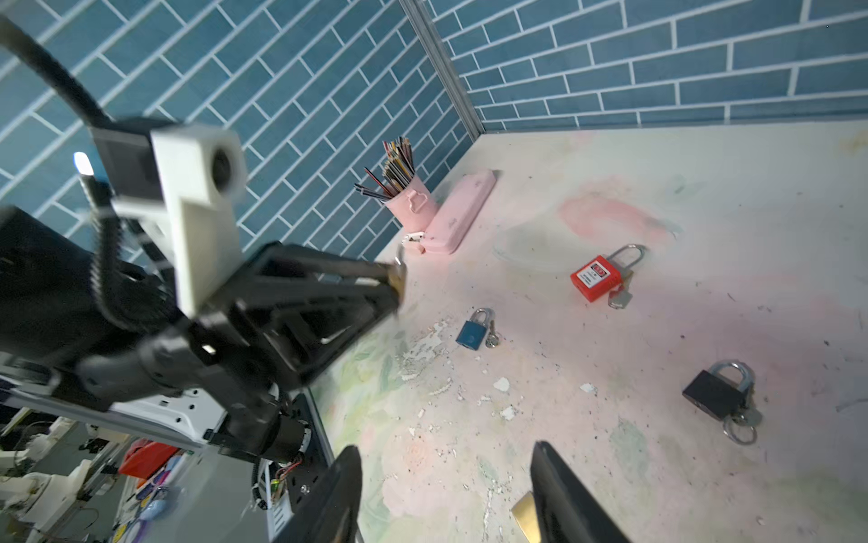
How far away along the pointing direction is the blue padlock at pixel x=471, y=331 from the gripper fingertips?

31.1 cm.

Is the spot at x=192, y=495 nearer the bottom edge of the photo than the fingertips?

Yes.

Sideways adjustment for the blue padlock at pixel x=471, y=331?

My estimate is 4.9 cm to the right.

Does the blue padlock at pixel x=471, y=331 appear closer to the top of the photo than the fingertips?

Yes.

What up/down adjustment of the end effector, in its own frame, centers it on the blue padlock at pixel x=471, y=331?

Go 17.4 cm down.

